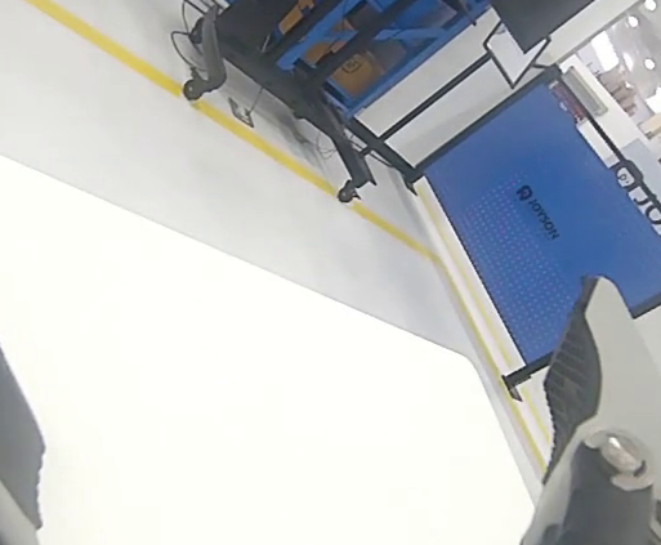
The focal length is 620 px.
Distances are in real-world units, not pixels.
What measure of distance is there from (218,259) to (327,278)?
189.2 centimetres

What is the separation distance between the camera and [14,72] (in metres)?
1.564

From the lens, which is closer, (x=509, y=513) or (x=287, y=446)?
(x=287, y=446)

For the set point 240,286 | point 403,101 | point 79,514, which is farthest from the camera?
point 403,101

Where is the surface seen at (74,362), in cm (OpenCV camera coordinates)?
(-14.5, 5.1, 34.2)

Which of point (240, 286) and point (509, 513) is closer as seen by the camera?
point (240, 286)

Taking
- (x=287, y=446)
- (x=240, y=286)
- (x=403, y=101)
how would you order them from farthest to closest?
(x=403, y=101), (x=240, y=286), (x=287, y=446)

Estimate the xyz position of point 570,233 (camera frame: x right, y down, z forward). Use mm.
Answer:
(1347, -218, 3517)

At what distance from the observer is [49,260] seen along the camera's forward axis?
1.203 feet

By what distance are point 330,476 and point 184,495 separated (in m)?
0.158

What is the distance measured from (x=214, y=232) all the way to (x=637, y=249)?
2.389m

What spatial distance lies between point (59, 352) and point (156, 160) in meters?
1.646

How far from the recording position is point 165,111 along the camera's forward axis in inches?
83.29

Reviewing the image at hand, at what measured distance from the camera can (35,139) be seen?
58.70 inches

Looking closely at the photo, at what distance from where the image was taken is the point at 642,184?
3311 millimetres

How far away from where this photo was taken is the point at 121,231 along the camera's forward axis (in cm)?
43.6

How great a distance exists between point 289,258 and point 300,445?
1795 millimetres

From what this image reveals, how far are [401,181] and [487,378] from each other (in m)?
1.487

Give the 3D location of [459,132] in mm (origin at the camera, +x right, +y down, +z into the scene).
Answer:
(847, -925, 4084)

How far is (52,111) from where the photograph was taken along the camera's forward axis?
1.609 m

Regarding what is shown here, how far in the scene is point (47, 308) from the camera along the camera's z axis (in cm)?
34.6

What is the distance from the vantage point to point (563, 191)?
3.601 m

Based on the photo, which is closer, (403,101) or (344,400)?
(344,400)
